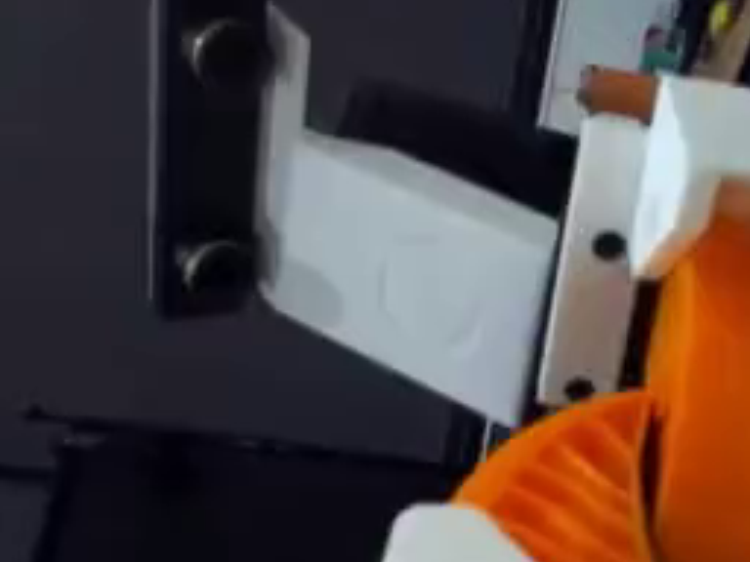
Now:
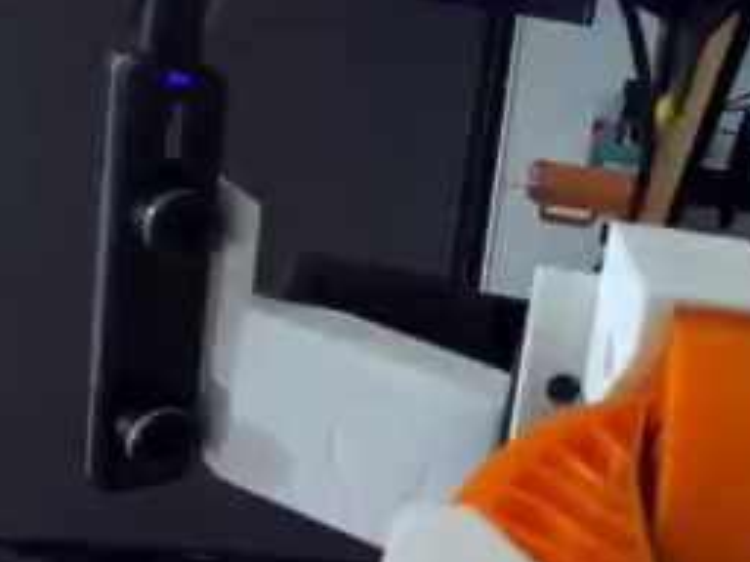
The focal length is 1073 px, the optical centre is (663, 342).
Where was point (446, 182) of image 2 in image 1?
[496, 85]
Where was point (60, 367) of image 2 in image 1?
[112, 250]
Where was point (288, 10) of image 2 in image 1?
out of view
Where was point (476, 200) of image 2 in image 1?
[524, 104]
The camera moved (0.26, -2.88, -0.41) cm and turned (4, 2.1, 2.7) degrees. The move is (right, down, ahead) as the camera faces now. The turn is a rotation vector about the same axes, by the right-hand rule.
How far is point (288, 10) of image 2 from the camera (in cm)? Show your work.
In image 1: out of view, so can't triangulate
Depth by eye ≈ 248.7 cm
